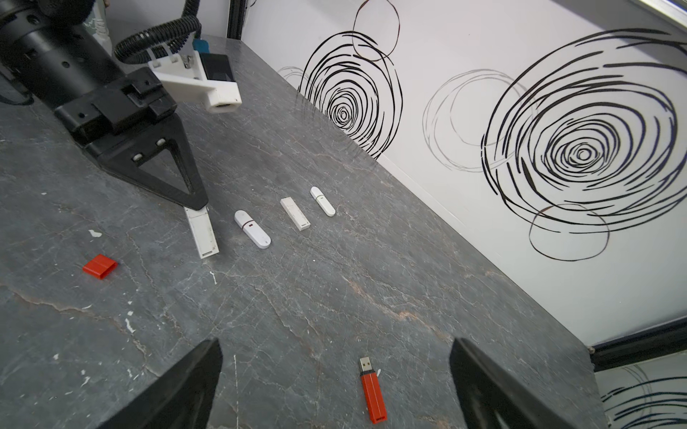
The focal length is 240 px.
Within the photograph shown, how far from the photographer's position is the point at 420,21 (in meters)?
0.502

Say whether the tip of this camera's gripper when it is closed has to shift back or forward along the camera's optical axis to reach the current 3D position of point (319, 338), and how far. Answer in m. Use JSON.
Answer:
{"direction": "forward", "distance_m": 0.169}

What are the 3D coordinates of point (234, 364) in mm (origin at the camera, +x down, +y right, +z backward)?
(128, -92, -217)

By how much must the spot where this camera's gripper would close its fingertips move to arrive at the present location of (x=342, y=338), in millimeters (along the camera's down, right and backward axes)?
(83, 6, -180)

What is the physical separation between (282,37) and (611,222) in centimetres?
85.9

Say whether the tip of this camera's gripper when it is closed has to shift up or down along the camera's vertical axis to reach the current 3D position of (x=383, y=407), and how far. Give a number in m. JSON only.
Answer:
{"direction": "down", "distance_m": 0.132}

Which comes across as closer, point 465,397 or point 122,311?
point 465,397

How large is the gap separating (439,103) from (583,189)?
315 millimetres

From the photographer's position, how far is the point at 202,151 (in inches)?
14.43

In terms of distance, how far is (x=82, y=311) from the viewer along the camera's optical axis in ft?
0.643

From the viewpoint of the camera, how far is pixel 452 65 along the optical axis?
497 mm

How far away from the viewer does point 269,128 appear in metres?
0.485

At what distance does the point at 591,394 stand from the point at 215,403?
576 mm

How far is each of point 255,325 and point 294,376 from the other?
0.060m

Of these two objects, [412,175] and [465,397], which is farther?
[412,175]

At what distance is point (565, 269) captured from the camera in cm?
50.3

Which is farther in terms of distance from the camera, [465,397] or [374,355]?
[374,355]

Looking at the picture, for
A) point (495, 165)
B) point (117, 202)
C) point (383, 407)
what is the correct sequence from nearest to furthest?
1. point (383, 407)
2. point (117, 202)
3. point (495, 165)

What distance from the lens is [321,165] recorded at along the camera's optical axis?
48.2cm

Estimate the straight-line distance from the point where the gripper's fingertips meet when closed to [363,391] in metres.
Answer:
0.198

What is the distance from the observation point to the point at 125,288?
0.218m

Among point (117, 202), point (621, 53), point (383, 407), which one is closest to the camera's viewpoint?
point (383, 407)

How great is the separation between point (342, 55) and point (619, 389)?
87.1 centimetres

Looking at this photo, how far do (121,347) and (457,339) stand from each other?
24.7 cm

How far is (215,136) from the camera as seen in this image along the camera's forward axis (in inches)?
15.75

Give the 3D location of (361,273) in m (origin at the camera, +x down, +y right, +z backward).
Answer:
(0.082, 0.036, -0.350)

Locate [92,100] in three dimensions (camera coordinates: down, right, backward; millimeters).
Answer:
(-69, -159, -157)
